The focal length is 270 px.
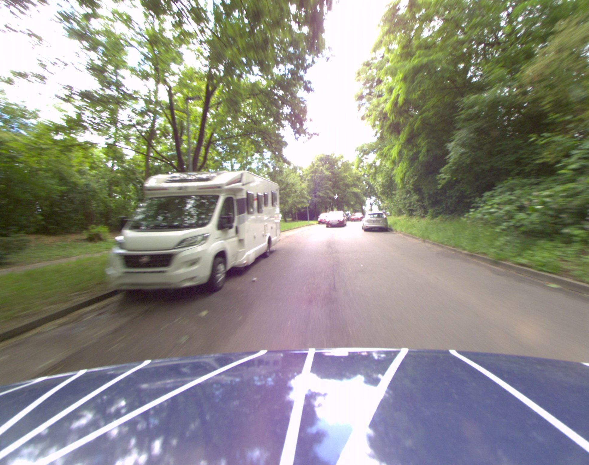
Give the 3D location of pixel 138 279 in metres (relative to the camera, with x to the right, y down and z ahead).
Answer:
(-2.69, 0.81, 5.04)

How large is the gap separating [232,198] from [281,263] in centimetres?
330

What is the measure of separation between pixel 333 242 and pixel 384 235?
14.3 ft

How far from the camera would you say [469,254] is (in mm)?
7995

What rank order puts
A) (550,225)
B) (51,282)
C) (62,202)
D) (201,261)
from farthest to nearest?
1. (62,202)
2. (51,282)
3. (550,225)
4. (201,261)

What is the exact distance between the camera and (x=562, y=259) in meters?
5.60

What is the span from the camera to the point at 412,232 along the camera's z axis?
562 inches

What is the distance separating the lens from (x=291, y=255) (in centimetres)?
1069

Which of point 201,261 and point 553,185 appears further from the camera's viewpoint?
point 553,185

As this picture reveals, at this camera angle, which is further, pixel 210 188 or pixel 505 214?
pixel 505 214

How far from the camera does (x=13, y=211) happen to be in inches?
566

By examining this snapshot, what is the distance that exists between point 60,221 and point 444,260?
20.0 metres

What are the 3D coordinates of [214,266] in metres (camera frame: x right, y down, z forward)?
(-1.58, 0.68, 5.69)

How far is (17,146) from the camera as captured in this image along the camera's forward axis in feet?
40.0

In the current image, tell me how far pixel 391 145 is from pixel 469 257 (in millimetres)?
13641

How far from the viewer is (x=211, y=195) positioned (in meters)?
6.18

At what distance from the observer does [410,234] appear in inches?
577

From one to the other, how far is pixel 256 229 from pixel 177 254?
3157mm

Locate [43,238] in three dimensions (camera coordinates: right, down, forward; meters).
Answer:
(-13.55, 0.26, 15.91)

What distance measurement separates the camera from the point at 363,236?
16.1 m

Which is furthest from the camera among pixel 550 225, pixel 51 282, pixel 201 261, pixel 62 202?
pixel 62 202

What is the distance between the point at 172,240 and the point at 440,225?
12.0m

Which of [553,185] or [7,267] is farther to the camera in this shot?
[7,267]
